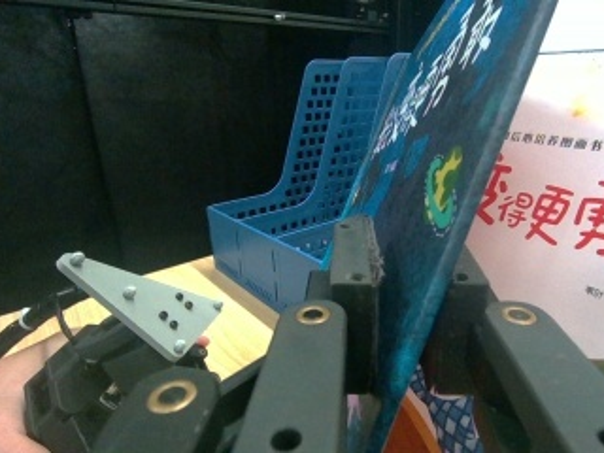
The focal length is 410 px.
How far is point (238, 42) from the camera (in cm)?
124.8
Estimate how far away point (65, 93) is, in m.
0.999
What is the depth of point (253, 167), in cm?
138.5
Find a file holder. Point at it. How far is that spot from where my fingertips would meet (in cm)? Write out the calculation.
Where the fingertips would meet: at (388, 250), depth: about 11.2 cm
File holder: at (287, 218), depth: about 54.3 cm
Forward = object depth - fingertip depth = 54.3 - 11.2 = 43.1 cm
Right of the fingertips: about -9.9 cm
Down from the fingertips: about -1.7 cm
Total distance = sqrt(forward^2 + right^2 + down^2) = sqrt(43.1^2 + (-9.9)^2 + (-1.7)^2) = 44.3 cm
